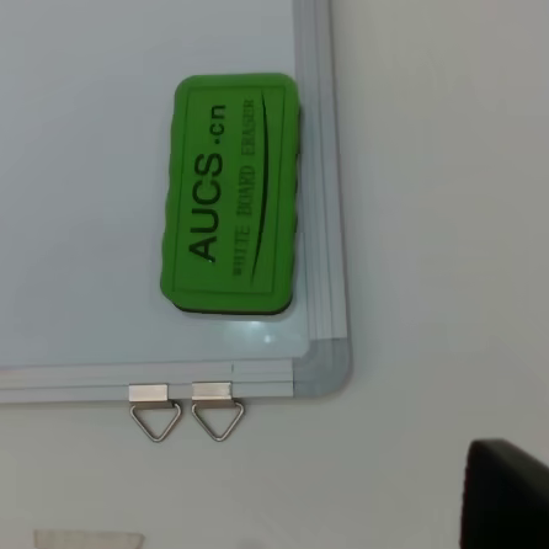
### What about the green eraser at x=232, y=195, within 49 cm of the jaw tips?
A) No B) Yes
B

